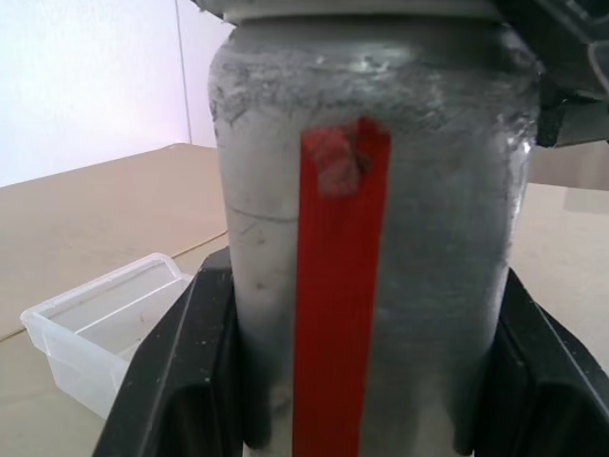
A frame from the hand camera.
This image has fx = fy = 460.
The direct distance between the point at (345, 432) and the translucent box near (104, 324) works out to 24.0 cm.
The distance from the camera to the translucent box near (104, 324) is 26.8 cm.
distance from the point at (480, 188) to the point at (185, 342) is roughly 4.4 cm
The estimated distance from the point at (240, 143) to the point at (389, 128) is 1.9 cm.
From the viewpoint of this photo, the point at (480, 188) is 5.6 cm away.
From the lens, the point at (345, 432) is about 6.5 cm away.
